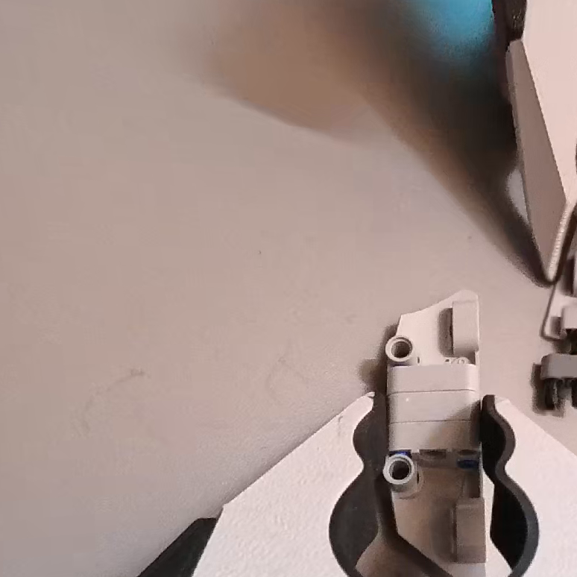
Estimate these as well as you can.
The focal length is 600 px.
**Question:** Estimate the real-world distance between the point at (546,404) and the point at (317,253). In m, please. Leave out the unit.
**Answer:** 0.08

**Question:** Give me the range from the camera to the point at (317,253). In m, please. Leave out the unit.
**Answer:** 0.18

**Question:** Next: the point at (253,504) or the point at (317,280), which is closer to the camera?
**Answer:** point at (253,504)

